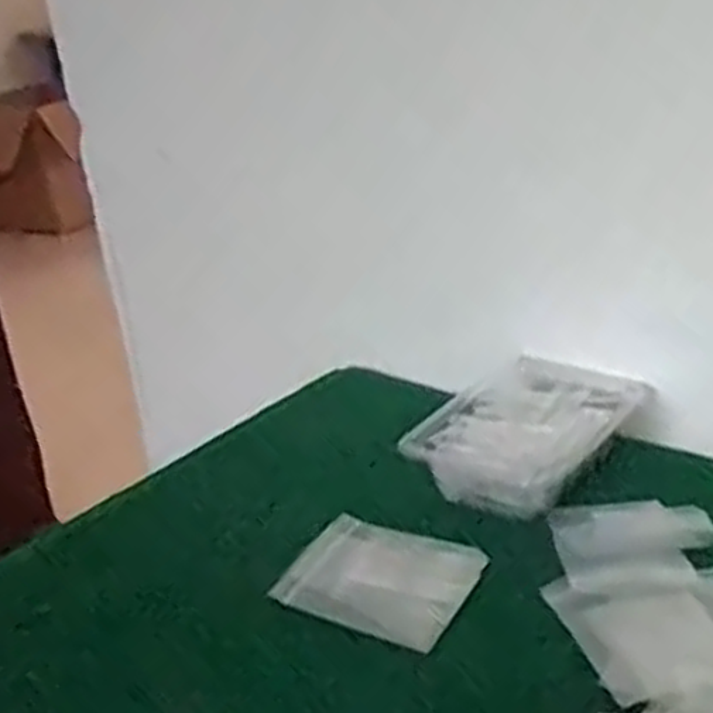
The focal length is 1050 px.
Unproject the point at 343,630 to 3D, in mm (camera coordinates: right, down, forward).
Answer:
(-8, 175, 667)

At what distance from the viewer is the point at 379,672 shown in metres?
0.636

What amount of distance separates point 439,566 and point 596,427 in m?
0.171

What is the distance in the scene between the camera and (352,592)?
2.274ft

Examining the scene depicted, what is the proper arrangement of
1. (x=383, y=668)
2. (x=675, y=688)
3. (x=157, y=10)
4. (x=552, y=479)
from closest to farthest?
(x=675, y=688) < (x=383, y=668) < (x=552, y=479) < (x=157, y=10)

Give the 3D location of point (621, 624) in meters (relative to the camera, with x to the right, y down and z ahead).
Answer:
(0.162, 0.164, 0.634)

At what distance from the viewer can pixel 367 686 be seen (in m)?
0.631

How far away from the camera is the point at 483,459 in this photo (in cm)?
76.3

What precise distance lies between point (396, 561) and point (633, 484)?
0.628 ft

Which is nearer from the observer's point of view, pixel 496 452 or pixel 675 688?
pixel 675 688

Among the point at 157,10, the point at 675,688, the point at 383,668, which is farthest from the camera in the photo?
the point at 157,10

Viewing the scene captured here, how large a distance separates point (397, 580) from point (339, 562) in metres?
0.049

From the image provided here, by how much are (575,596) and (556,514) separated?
0.097 meters

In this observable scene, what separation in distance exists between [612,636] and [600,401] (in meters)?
0.227

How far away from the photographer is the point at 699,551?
0.695 m

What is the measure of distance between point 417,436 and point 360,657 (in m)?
0.196

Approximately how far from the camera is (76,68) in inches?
45.40

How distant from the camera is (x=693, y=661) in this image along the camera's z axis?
0.597 meters

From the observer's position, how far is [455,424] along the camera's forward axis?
80.6 centimetres

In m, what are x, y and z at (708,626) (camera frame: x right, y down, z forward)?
(0.211, 0.162, 0.625)

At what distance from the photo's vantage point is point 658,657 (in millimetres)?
602

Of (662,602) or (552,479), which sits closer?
(662,602)
